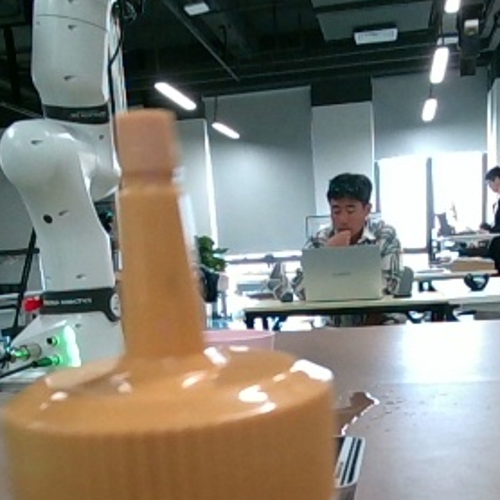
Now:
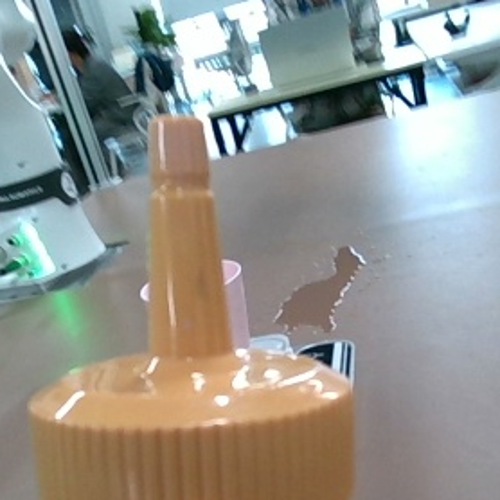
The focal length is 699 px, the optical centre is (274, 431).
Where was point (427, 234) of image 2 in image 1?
[439, 391]
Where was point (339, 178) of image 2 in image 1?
[360, 353]
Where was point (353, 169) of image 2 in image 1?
[373, 349]
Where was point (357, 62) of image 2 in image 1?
[384, 294]
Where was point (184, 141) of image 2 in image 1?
moved
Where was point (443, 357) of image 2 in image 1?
[449, 463]
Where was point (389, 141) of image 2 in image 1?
[407, 337]
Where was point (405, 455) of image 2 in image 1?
out of view
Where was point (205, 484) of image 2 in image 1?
moved
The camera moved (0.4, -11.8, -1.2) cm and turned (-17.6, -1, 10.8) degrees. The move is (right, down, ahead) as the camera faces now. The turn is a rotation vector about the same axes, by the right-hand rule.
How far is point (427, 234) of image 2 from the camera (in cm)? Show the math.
Same point in image 1: (439, 391)
Lens distortion: small
Without the rotation = (439, 391) rotated by (17.6, 1, -10.8) degrees = (432, 130)
Parallax in y = 130 − 234 = -104 px
Pixels from centre = 130 − 431 = -301 px
Depth = (focal length × move down − pixels from centre × move ahead) ÷ parallax = (699 × (-11.8) − (-301) × (-1.2)) ÷ (-104) = (-8248.2 − 361.2) ÷ (-104) = -8609.4 ÷ (-104) = 82.8 cm
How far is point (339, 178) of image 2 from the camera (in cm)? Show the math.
Same point in image 1: (360, 353)
Lens distortion: small
Without the rotation = (360, 353) rotated by (17.6, 1, -10.8) degrees = (342, 103)
Parallax in y = 103 − 178 = -75 px
Pixels from centre = 103 − 431 = -328 px
Depth = (focal length × move down − pixels from centre × move ahead) ÷ parallax = (699 × (-11.8) − (-328) × (-1.2)) ÷ (-75) = (-8248.2 − 393.6) ÷ (-75) = -8641.8 ÷ (-75) = 115.2 cm
